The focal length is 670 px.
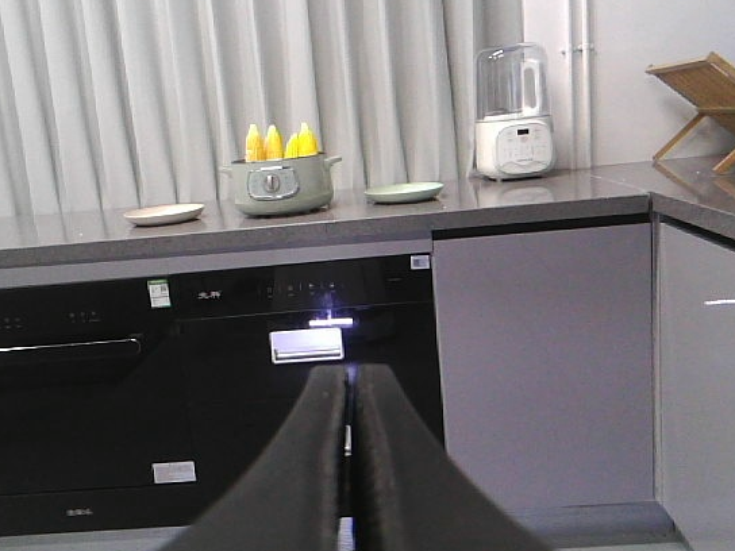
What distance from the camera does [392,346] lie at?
1513 millimetres

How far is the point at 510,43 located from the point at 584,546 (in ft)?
4.448

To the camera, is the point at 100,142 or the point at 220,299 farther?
the point at 100,142

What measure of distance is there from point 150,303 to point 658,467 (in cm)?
119.9

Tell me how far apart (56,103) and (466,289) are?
1392mm

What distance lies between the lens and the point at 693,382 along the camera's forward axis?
1.318 m

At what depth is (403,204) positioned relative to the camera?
1.581 metres

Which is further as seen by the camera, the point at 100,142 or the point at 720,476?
the point at 100,142

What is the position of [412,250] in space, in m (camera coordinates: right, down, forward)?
(0.098, -0.054, 1.455)

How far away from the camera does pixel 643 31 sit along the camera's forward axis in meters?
1.910

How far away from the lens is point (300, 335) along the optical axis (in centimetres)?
151.2

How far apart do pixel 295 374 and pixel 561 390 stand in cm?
59.7

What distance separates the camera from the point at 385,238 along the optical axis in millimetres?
1446

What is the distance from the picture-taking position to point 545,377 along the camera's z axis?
1.516m

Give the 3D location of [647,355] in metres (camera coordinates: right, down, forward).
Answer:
(0.611, 0.175, 1.495)

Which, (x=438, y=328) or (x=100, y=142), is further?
(x=100, y=142)

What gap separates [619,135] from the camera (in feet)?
6.510

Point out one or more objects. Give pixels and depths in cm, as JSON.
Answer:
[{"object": "cream plate", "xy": [164, 212], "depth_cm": 165.6}, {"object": "pale green plate", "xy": [403, 192], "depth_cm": 169.7}, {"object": "wooden rack", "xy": [720, 107], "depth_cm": 172.0}, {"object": "grey-green pot", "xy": [277, 185], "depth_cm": 150.9}, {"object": "blender", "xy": [512, 112], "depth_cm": 184.3}, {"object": "grey countertop", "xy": [514, 195], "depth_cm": 157.2}]
